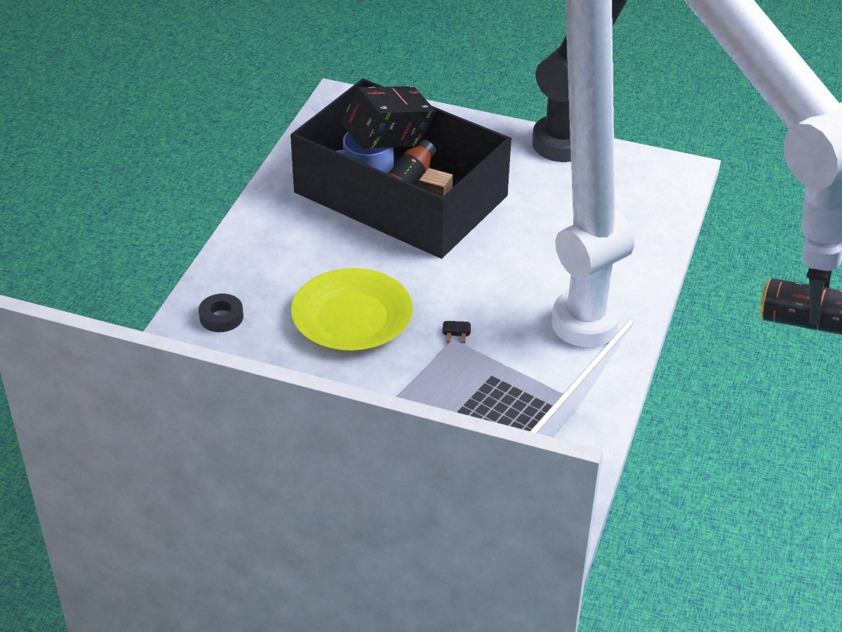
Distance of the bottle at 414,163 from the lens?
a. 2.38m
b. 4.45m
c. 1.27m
a. 2.38m
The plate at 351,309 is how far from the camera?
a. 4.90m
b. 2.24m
b. 2.24m
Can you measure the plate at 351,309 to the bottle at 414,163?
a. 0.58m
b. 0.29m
b. 0.29m
